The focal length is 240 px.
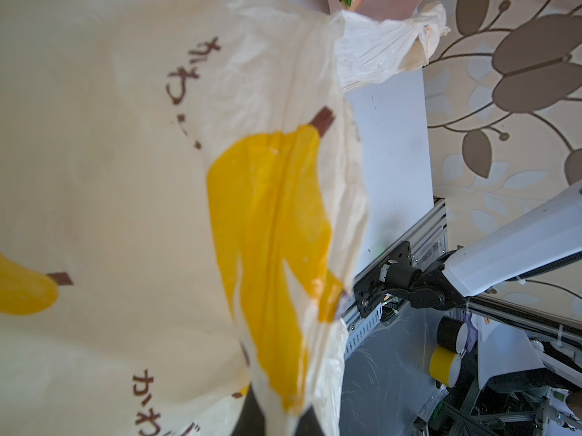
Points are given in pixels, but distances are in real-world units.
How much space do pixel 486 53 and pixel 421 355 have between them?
0.690 m

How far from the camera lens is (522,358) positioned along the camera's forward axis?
938mm

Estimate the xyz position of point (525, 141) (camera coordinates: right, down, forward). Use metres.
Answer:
(0.495, -0.151, 0.536)

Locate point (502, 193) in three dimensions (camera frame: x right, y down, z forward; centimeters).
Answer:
(50.0, -5.4, 59.8)

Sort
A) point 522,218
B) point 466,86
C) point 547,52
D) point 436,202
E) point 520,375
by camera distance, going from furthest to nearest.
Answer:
point 520,375 → point 436,202 → point 466,86 → point 547,52 → point 522,218

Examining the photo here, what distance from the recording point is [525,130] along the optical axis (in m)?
0.530

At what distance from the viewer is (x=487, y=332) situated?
0.912 m

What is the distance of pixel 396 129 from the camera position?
517mm

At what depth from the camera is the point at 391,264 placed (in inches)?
19.70

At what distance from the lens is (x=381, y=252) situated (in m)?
0.521

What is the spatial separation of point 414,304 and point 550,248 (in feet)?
0.674

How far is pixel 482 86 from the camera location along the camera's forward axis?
55.3 centimetres

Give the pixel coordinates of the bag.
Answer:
(81, 189)

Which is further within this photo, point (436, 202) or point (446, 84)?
point (436, 202)

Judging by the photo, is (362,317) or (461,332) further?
(461,332)

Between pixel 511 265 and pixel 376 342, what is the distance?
308 millimetres

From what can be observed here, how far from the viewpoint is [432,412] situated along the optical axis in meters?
0.753

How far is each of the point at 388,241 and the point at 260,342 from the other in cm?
52.1
